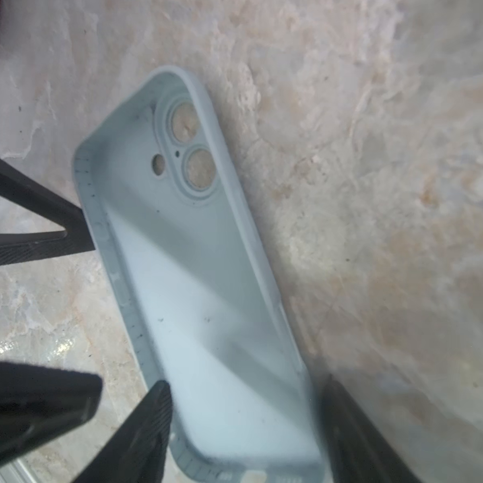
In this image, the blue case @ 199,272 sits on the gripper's left.
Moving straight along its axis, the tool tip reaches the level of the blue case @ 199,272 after 3.2 cm.
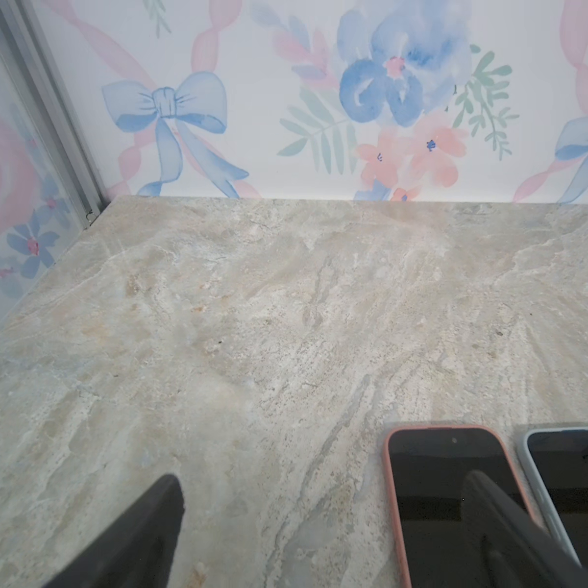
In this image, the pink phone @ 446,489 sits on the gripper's right.
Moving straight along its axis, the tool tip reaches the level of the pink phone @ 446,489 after 5.6 cm.
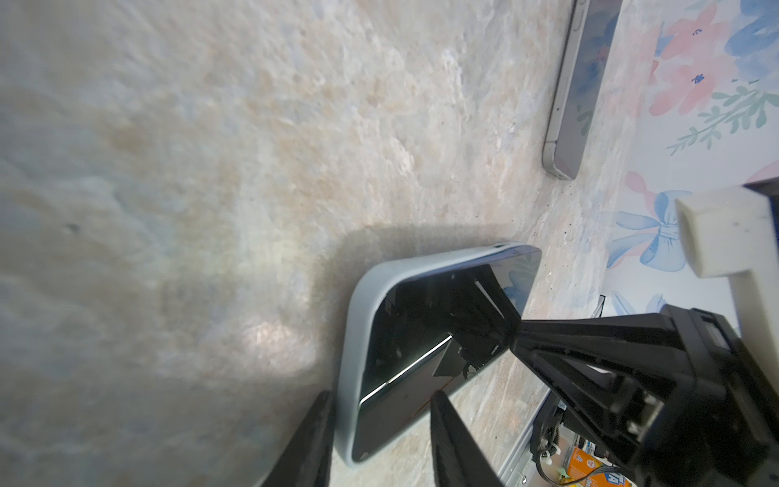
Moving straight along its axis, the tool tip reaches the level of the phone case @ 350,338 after 0.5 cm.
